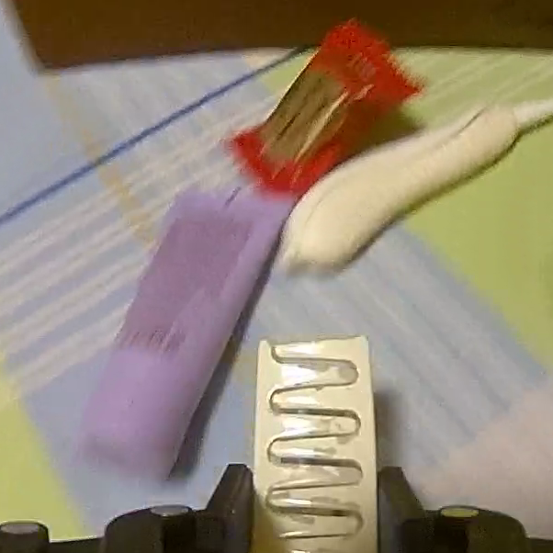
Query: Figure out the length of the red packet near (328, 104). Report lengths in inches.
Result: 2.7 in
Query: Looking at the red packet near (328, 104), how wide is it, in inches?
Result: 1.3 in
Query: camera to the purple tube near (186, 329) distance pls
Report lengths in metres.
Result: 0.194 m
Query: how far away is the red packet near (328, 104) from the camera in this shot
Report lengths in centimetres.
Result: 22.6 cm
